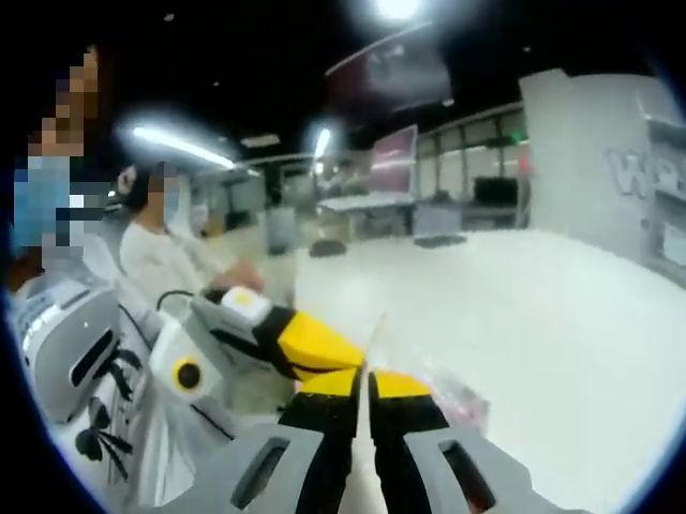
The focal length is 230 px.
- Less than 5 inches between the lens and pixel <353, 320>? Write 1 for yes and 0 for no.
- 0
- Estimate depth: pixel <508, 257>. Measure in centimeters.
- Roughly 50.3 centimeters from the viewpoint.
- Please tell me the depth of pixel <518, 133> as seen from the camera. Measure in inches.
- 94.9 inches or so.
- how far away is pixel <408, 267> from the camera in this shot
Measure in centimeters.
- It's roughly 46.9 centimeters from the lens.
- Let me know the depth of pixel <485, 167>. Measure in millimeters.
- Around 3263 millimeters.
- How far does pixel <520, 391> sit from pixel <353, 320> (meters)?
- About 0.214 meters apart.
